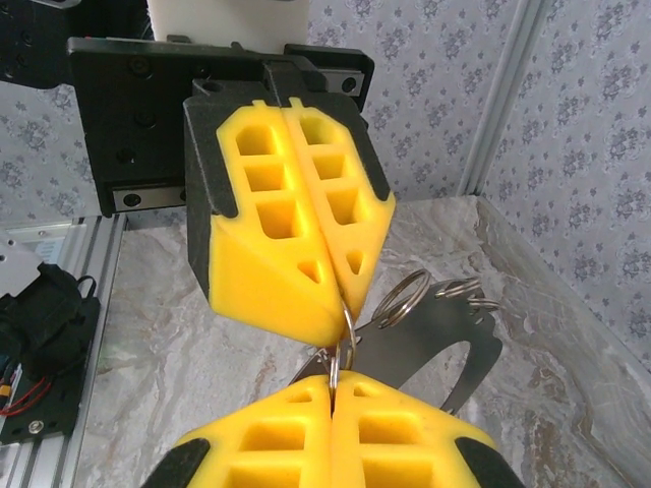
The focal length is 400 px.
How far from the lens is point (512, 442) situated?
1.506 feet

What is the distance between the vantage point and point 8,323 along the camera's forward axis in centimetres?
39.0

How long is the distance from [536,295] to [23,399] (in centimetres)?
72.0

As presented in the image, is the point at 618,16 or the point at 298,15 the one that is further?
the point at 618,16

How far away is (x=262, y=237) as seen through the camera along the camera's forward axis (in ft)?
0.301

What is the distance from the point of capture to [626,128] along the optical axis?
0.559m

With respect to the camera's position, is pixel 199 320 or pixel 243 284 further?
pixel 199 320

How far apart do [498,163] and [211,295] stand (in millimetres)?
840

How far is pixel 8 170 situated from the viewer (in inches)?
24.99

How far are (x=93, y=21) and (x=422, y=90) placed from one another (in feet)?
2.125

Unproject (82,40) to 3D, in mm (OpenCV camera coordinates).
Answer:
(-65, -55, 105)

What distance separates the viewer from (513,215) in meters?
0.804

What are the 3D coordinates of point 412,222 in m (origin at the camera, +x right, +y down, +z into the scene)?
(0.166, -0.043, 0.771)

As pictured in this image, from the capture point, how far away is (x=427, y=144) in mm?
816

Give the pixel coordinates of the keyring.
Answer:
(343, 339)

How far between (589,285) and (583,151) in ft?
0.711

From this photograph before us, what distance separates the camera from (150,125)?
124 mm

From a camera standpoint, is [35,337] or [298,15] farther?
[35,337]
